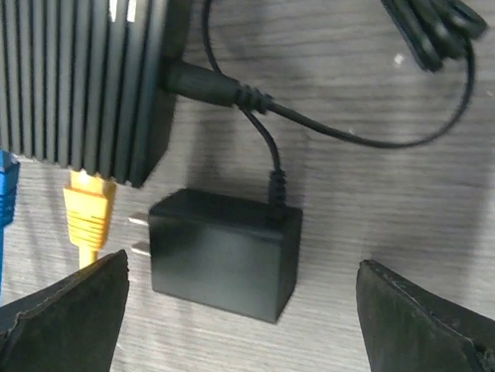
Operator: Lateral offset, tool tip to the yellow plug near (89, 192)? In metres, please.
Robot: 0.043 m left to line up with the yellow plug near (89, 192).
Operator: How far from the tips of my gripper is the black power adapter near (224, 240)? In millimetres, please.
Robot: It's 16 mm.
